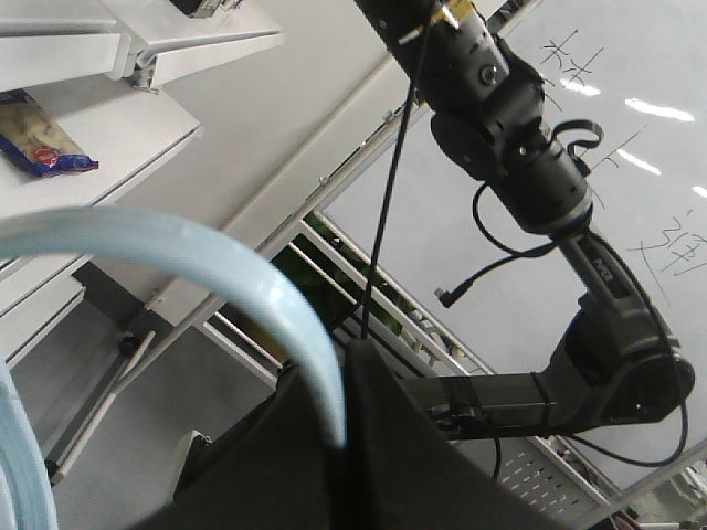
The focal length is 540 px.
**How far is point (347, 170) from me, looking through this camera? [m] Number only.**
1.170

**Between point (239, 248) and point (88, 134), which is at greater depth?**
point (88, 134)

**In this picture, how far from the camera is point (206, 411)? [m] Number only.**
1.691

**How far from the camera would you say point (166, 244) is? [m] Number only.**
0.085

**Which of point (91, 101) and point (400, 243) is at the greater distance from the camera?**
point (400, 243)

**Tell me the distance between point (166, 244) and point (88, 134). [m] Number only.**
0.916

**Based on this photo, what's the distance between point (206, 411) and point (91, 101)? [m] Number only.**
1.054

